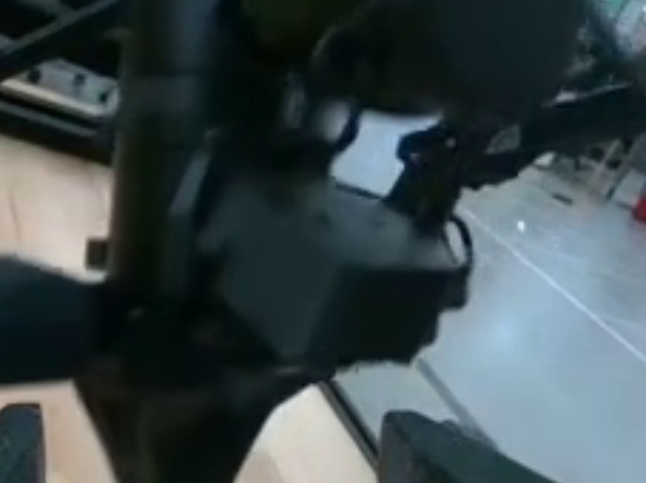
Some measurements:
What depth would a depth sensor at the camera report for the spot at 229,32? Answer in a sentence. Answer: The camera is separated from the spot at 229,32 by 0.250 m.
Is the spot at 32,117 more remote from the camera than the spot at 294,240? Return a boolean. Answer: True
Report the depth value at the spot at 140,302. Answer in a sentence. Answer: The spot at 140,302 is at a depth of 0.254 m.
The spot at 496,123 and the spot at 1,183: which of them is farther from the lens? Answer in a sentence. Answer: Of the two, the spot at 496,123 and the spot at 1,183, the farther is the spot at 1,183.
